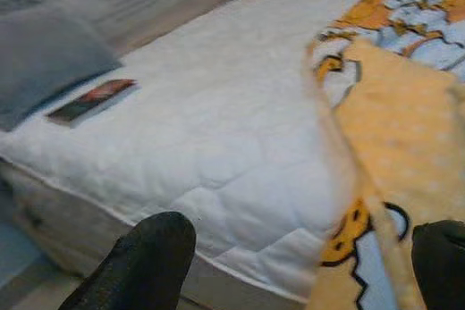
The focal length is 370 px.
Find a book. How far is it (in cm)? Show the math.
Position in the image: (102, 97)
Edge pixels: (56, 123), (133, 80)
Span in pixels = sqrt((133 - 56)^2 + (123 - 80)^2) = 88 px
Physical span ≈ 21.4 cm
Distance from the camera = focal length * physical span / span in pixels = 370 * 21.4 / 88 = 90.0 cm
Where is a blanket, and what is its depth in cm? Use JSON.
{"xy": [434, 84], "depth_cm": 40.4}
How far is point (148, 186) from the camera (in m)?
0.62
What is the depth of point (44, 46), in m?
0.97
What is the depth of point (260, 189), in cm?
50.8
